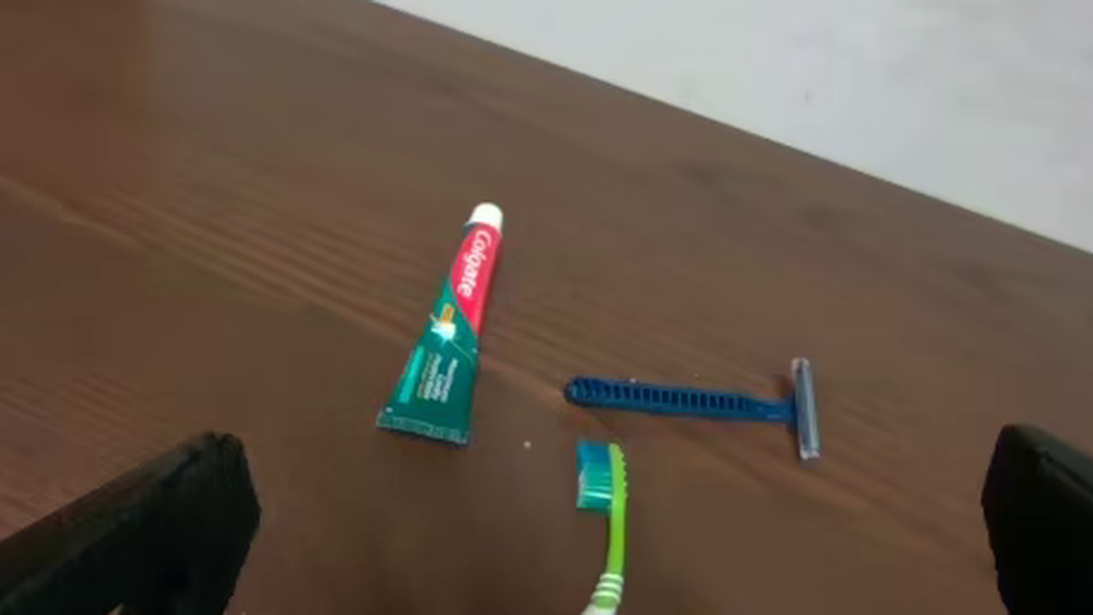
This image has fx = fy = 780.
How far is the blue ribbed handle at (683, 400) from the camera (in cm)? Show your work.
Real size ≈ 10.6 cm
Edge pixels: (565, 390), (793, 411)
Size in the image = √((793 - 565)² + (411 - 390)²) = 229 px
Depth = focal length × real size / size in the image = 780 × 10.6 / 229 = 36.1 cm
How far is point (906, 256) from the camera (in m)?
0.518
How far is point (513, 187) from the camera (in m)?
0.466
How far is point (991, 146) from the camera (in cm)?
58.0
